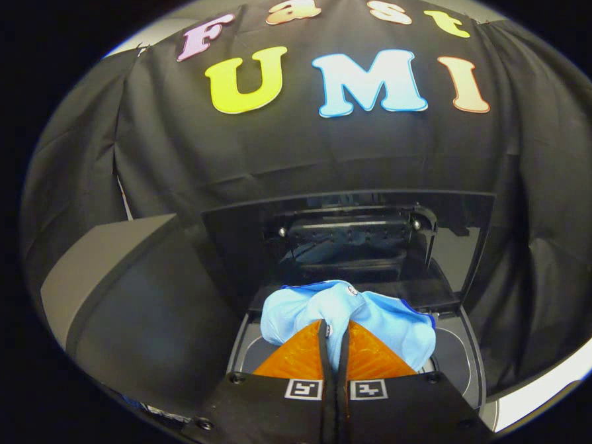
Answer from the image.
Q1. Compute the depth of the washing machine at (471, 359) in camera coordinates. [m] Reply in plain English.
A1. The washing machine at (471, 359) is at a depth of 0.152 m.

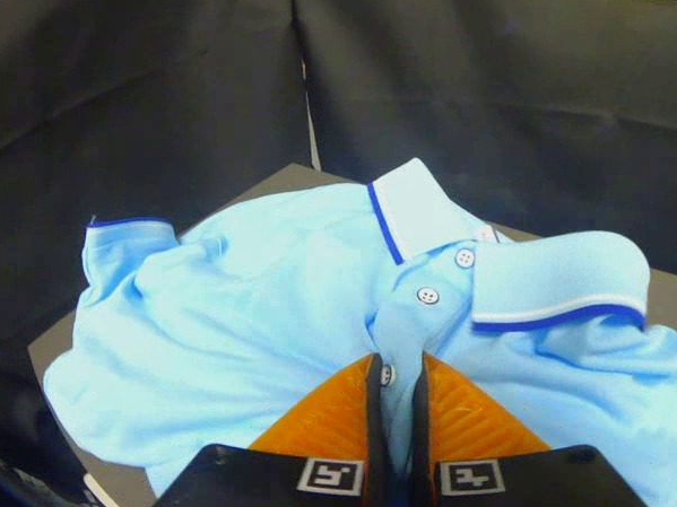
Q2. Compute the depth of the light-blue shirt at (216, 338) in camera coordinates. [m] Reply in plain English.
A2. The light-blue shirt at (216, 338) is at a depth of 0.167 m.

